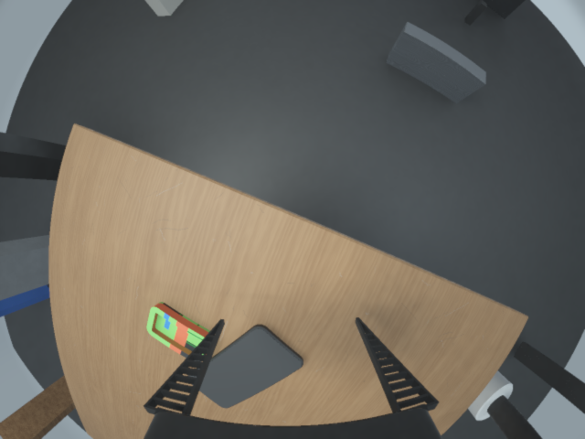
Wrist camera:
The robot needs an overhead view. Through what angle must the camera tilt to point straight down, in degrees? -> 4
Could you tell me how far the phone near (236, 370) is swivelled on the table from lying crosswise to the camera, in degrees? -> 44
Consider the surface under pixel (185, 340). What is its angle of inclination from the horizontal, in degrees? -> 1
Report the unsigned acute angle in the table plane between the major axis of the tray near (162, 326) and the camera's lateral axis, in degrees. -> 26
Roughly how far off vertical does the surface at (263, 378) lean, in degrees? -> 90
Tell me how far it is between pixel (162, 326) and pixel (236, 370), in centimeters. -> 10
